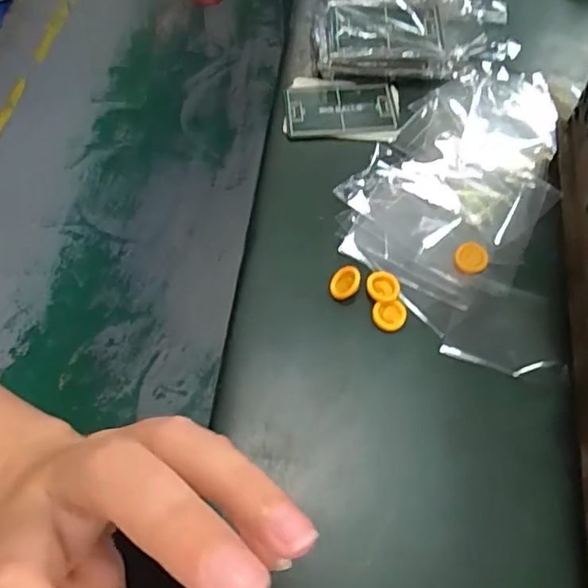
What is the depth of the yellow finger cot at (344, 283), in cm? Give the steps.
Edges: (345, 266), (344, 300)
Actual size: about 2.1 cm
Size in the image = sqrt((345 - 344)^2 + (300 - 266)^2) = 34 px
Focal length: about 560 px
Distance from the camera = focal length * actual size / size in the image = 560 * 2.1 / 34 = 34.6 cm
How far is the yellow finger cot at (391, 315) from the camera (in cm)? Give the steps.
Edges: (371, 315), (407, 315)
Actual size: about 2.2 cm
Size in the image = 407 - 371 = 36 px
Distance from the camera = focal length * actual size / size in the image = 560 * 2.2 / 36 = 34.2 cm
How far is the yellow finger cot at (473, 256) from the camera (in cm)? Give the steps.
Edges: (453, 258), (488, 258)
Actual size: about 2.2 cm
Size in the image = 488 - 453 = 35 px
Distance from the camera = focal length * actual size / size in the image = 560 * 2.2 / 35 = 35.2 cm
